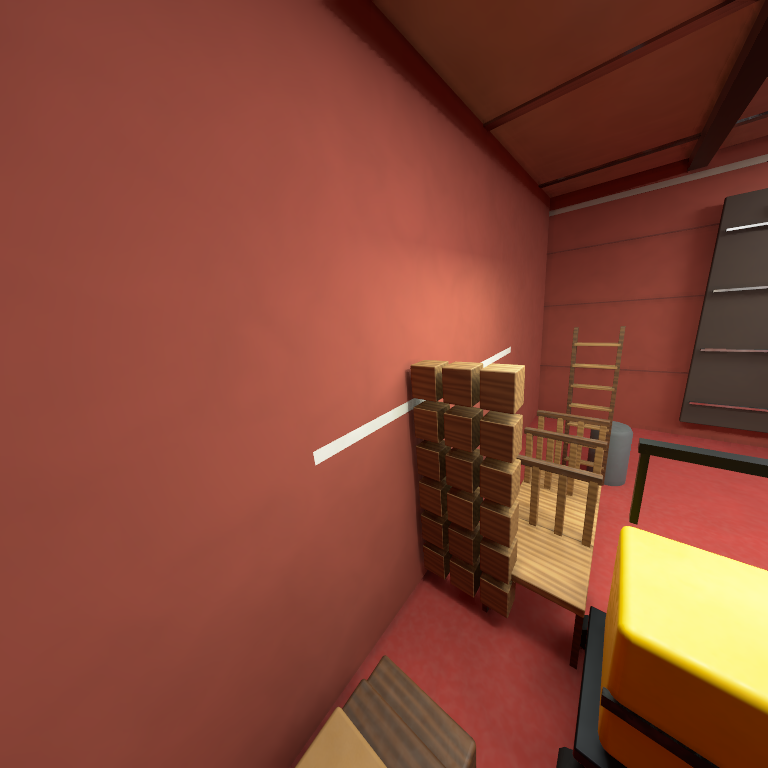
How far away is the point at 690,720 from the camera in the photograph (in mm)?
869

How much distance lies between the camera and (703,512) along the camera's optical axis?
2577 millimetres

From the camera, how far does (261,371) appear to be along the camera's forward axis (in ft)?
3.42

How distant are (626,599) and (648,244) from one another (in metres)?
4.50

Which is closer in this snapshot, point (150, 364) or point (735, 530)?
point (150, 364)

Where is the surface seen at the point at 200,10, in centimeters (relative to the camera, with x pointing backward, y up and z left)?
(-79.6, 108.4, 53.2)

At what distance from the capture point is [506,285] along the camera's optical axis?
9.988 feet

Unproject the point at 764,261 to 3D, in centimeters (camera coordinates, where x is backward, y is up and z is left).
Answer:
(-298.6, 133.3, -414.1)

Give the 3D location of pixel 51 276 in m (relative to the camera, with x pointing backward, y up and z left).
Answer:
(-0.640, 0.251, 0.776)

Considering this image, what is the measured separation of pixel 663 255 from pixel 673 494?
9.723ft

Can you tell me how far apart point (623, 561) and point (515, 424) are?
695 millimetres

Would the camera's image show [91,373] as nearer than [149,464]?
Yes

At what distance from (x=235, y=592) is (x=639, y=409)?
211.57 inches

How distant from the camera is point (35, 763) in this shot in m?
0.70

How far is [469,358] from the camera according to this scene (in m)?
2.49

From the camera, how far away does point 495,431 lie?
1.46m

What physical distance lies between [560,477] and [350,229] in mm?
1956

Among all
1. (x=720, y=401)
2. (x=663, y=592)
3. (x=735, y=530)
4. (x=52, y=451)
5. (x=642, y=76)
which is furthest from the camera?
(x=720, y=401)

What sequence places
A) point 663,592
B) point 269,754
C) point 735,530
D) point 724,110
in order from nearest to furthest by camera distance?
point 663,592, point 269,754, point 724,110, point 735,530

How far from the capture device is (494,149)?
2.44 m

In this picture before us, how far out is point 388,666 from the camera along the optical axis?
1.38 m

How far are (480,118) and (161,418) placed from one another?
292.6 cm

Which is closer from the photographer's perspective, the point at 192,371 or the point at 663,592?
the point at 192,371
